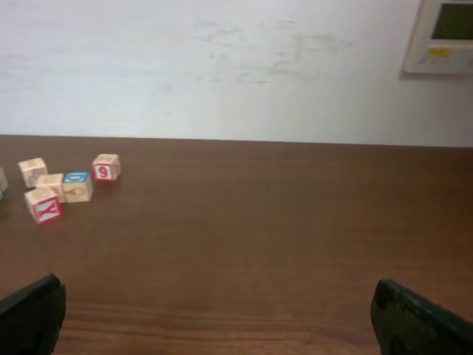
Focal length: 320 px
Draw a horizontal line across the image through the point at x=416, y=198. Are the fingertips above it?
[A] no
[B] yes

[A] no

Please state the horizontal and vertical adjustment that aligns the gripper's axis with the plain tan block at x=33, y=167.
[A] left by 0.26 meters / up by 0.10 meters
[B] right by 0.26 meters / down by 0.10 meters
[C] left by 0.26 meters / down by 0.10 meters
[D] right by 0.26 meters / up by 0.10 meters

[C] left by 0.26 meters / down by 0.10 meters

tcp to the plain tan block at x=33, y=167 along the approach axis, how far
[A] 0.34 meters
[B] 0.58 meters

[A] 0.34 meters

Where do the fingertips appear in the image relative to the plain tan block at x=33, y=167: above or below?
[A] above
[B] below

[B] below

